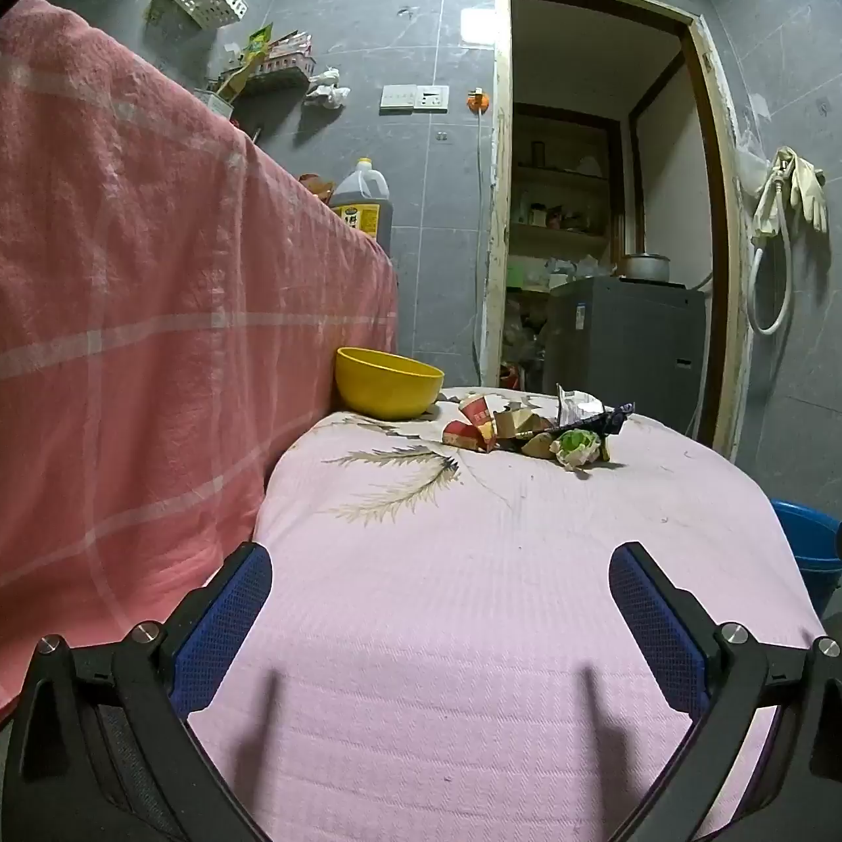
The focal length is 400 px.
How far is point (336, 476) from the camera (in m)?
0.282
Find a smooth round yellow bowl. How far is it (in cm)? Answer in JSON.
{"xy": [384, 386], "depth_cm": 44.1}
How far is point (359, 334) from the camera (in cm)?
55.8
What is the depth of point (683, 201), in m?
1.284
